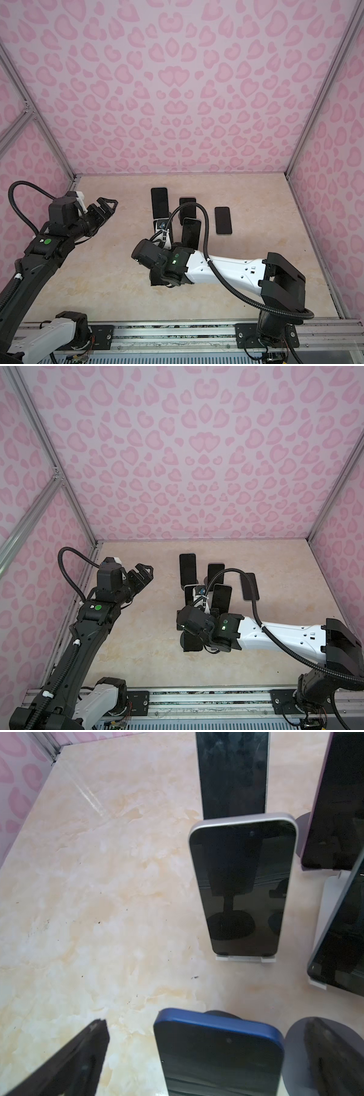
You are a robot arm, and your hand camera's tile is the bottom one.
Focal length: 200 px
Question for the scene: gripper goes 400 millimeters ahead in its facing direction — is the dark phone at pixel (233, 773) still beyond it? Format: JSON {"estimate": false}
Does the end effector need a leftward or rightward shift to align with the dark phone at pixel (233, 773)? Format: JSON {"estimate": "right"}
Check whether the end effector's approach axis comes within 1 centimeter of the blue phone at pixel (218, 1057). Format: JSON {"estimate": false}
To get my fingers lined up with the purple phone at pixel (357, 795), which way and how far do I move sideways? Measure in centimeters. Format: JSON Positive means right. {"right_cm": 14.4}
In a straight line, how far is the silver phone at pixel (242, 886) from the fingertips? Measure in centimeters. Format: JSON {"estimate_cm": 10.1}
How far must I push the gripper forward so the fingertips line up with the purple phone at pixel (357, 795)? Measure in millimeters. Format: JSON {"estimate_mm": 153}
